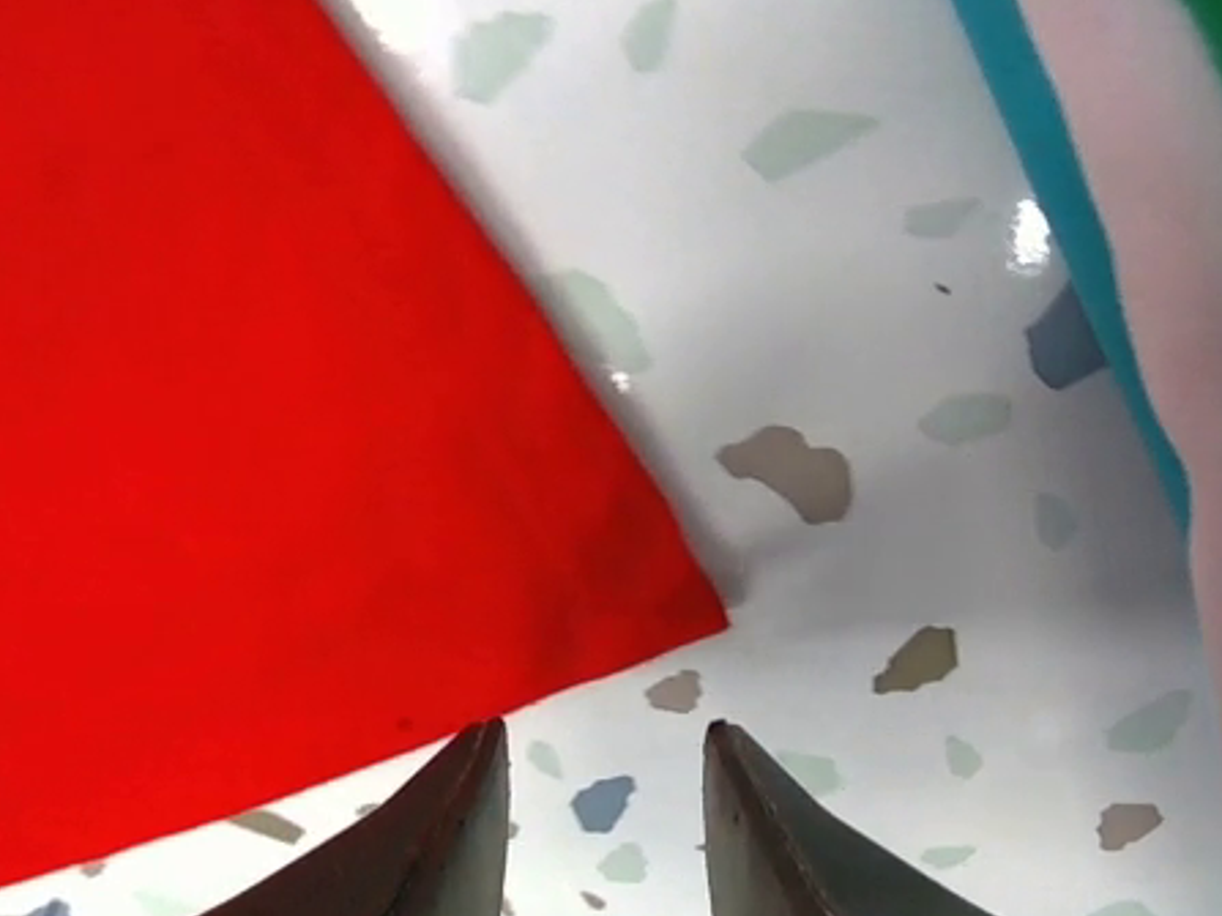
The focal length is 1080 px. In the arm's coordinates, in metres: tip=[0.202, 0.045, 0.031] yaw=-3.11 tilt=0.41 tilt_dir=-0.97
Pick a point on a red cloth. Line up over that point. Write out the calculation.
Red cloth: at (168, 477)
Spot straight below the gripper: (641, 650)
Gap right in the image ≈ -0.077 m
Gap up in the image ≈ 0.023 m
Image right, in the arm's axes = (cos(yaw), sin(yaw)) = (cos(-3.11), sin(-3.11)) = (-1.000, -0.032)
Image up, in the arm's axes = (-sin(yaw), cos(yaw)) = (0.032, -1.000)
Move = gap right * image right + gap up * image up = -0.077 * (-1.000, -0.032) + 0.023 * (0.032, -1.000) = (0.078, -0.021) m
New position = tip + move = (0.202, 0.045) + (0.078, -0.021) = (0.280, 0.024) m
Length of the move = sqrt(0.078^2 + (-0.021)^2) = 0.081 m
Lined up before the move (within 0.02 m)? 0.081 >= 0.02, so no
